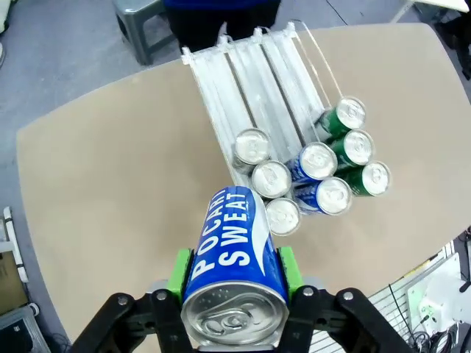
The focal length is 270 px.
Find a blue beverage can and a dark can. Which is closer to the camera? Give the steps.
Blue beverage can: pixel (236, 293), depth: about 9.9 cm
Dark can: pixel (369, 180), depth: about 34.8 cm
Depths: 9.9 < 34.8
Closer to the camera: blue beverage can
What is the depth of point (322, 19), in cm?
155.2
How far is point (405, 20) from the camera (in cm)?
157.2
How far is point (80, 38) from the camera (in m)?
1.391
